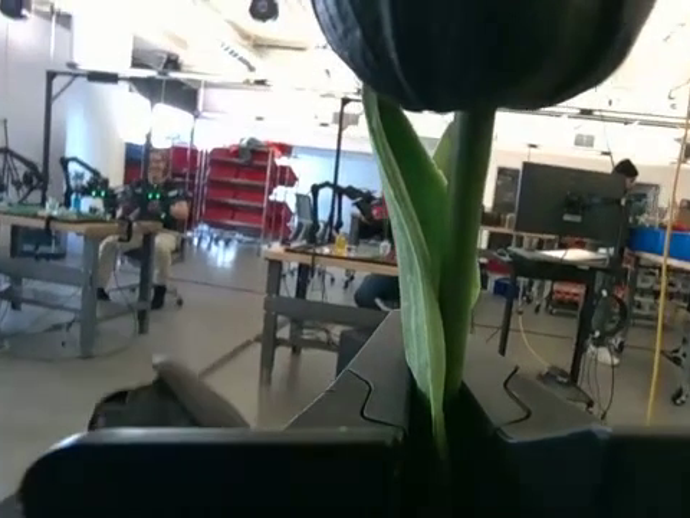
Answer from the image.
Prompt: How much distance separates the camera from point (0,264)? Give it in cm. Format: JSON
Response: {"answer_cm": 304.9}

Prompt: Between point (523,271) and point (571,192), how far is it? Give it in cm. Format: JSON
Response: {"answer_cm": 53.9}

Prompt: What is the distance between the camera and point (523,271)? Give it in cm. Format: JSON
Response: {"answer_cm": 274.5}

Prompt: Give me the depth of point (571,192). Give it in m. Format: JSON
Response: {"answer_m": 2.650}

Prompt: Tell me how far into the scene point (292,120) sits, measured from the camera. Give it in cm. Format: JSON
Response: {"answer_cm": 510.6}

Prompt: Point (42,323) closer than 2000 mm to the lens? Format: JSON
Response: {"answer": false}

